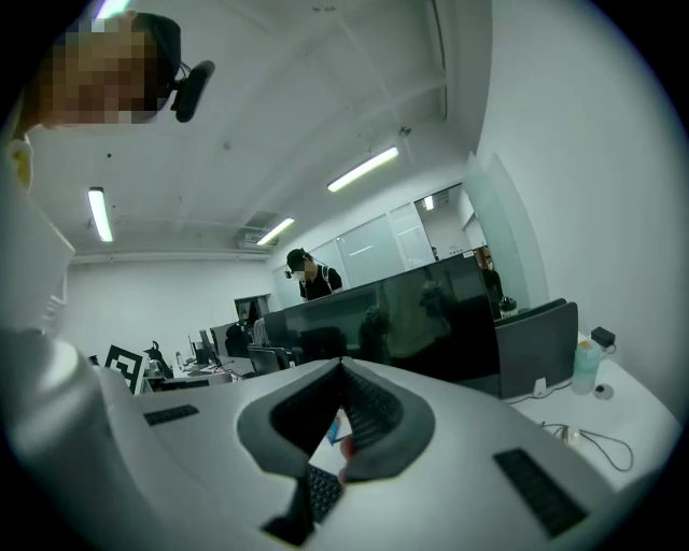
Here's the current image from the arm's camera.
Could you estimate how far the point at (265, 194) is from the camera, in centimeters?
About 278.2 cm from the camera.

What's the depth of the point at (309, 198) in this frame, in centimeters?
350.1 cm from the camera.

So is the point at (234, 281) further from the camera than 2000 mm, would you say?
Yes.

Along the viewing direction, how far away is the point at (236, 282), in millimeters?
The depth is 3736 mm.

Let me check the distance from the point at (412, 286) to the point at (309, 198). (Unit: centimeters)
roughly 377.7 cm

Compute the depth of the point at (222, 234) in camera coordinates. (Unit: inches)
137.9 in or so.

